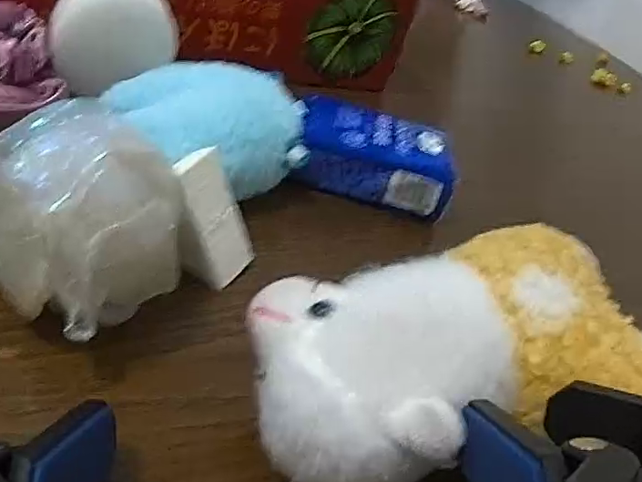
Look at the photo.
To fix the centring error on the blue plush toy near (x=207, y=122), should the camera be rotated right or left?
Answer:
left
Knock the blue plush toy near (x=207, y=122) into the white ball near (x=110, y=26): which way does the white ball near (x=110, y=26) go on camera, left or right?
Answer:
left
If both were the same real size, which would look bigger in the photo: the white ball near (x=110, y=26) or the white-and-yellow plush hamster near (x=421, y=354)?
Answer:
the white-and-yellow plush hamster
If a pan meant to centre the white ball near (x=110, y=26) went the wrong way, which edge of the view would the white ball near (x=110, y=26) drift toward, left or right?
Answer:
left
Starting a slow downward pan at the top of the picture, which would a viewer see before the other: the white ball near (x=110, y=26) or the white-and-yellow plush hamster near (x=421, y=354)?
Answer:
the white ball
